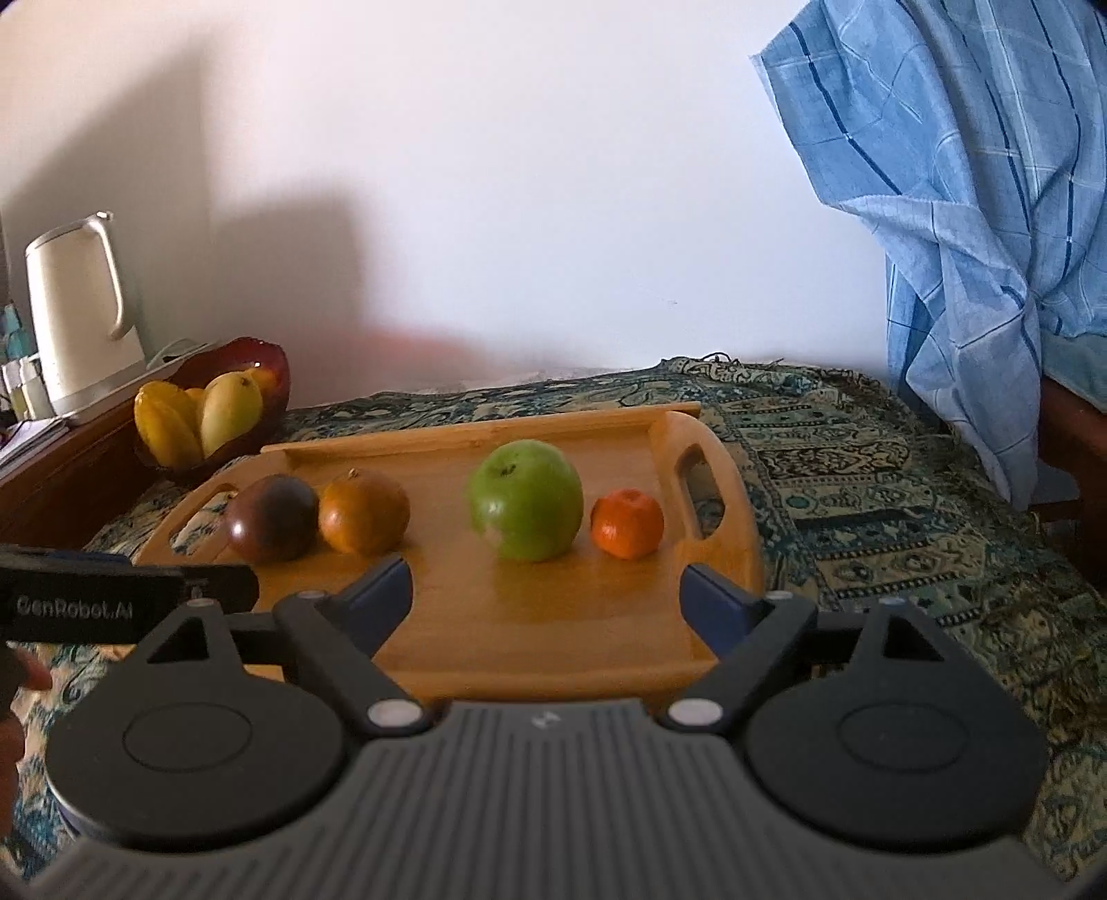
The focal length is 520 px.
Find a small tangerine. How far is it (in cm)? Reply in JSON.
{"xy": [627, 523], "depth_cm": 24.2}
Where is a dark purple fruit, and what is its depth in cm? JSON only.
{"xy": [272, 518], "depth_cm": 27.0}
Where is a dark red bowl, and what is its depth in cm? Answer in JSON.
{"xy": [267, 361], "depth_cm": 56.0}
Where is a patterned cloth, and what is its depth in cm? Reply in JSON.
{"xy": [865, 485], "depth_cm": 29.5}
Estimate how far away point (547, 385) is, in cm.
59.3
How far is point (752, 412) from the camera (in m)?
0.42
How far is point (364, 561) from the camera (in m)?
0.28
